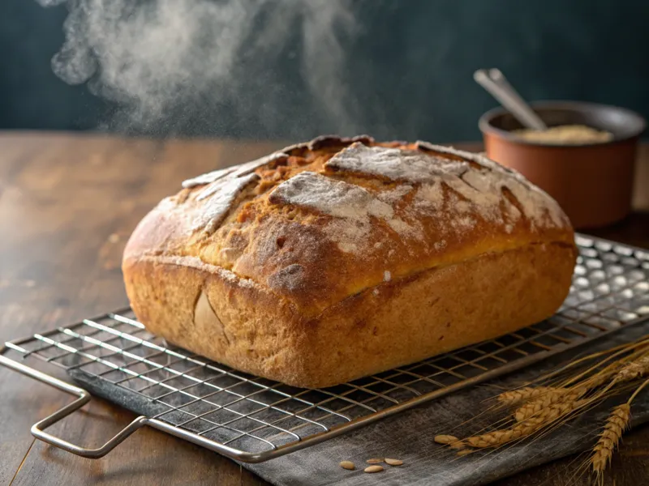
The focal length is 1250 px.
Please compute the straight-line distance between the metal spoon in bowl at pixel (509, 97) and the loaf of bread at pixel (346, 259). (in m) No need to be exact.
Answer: 0.33 meters.
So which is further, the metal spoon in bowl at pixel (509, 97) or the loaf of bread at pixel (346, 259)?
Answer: The metal spoon in bowl.
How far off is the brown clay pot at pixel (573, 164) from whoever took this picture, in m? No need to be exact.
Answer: 0.84 meters.
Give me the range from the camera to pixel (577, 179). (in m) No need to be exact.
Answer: 0.84 meters.
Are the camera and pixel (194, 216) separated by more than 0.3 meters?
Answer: Yes.
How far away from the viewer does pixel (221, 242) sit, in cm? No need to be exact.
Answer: 63 centimeters.
